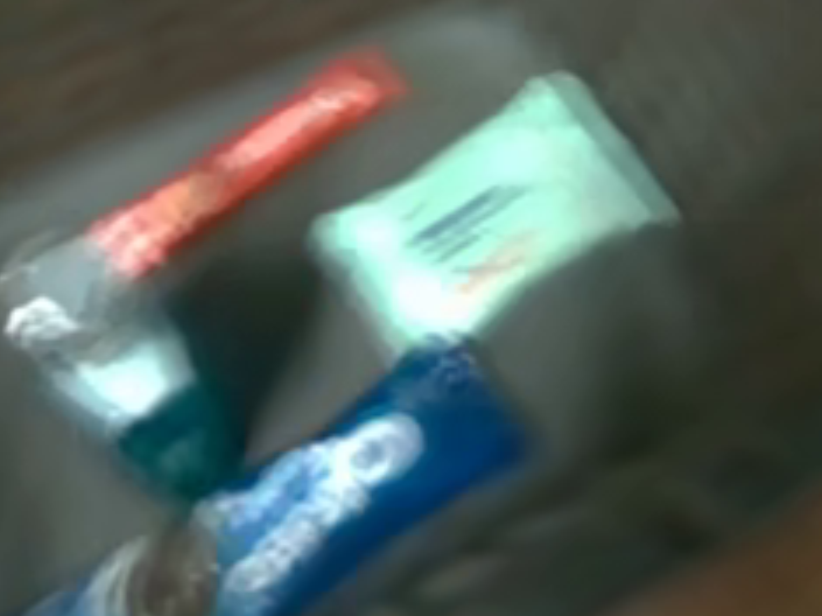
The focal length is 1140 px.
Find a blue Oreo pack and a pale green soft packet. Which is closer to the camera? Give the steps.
Blue Oreo pack: at (201, 589), depth: about 41.5 cm
Pale green soft packet: at (533, 190), depth: about 50.8 cm
Compare the depths: 41.5 < 50.8
Closer to the camera: blue Oreo pack
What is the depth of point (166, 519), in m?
0.444
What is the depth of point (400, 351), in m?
0.476
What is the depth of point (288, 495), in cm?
42.8
